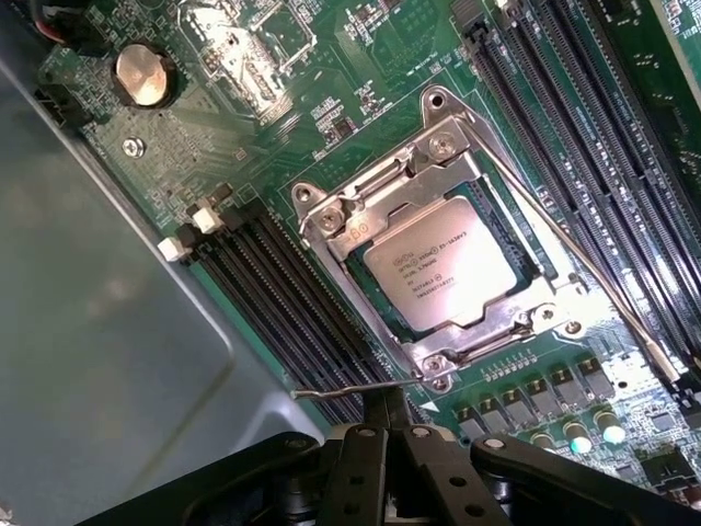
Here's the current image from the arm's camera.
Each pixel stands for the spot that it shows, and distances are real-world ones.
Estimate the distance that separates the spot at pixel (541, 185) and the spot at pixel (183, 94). Close to 12.9 centimetres.
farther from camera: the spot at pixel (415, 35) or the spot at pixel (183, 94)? That would be the spot at pixel (183, 94).
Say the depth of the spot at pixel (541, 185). Somewhere near 13.9 centimetres.
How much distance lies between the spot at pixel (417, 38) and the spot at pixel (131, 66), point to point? Roughly 9.9 centimetres.
